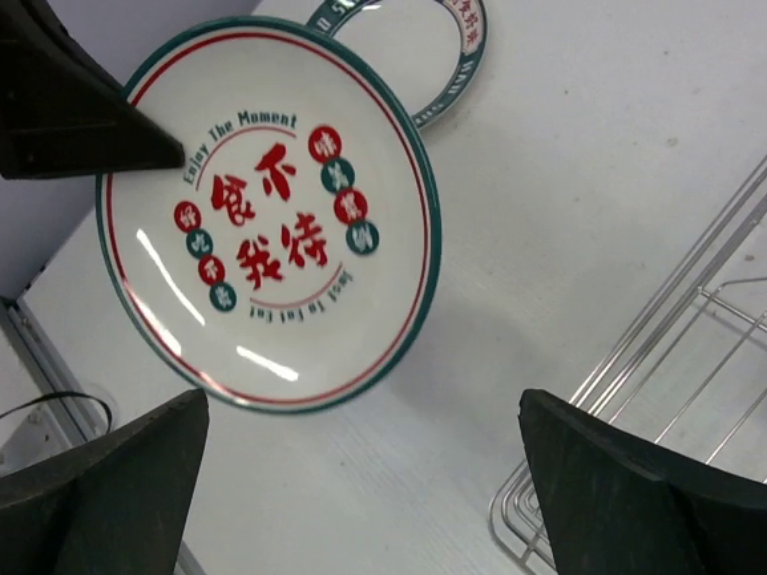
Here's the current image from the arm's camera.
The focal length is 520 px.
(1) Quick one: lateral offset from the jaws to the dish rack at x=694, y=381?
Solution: Right 9.2 inches
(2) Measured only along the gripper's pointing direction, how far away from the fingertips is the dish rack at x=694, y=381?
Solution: About 5.0 inches
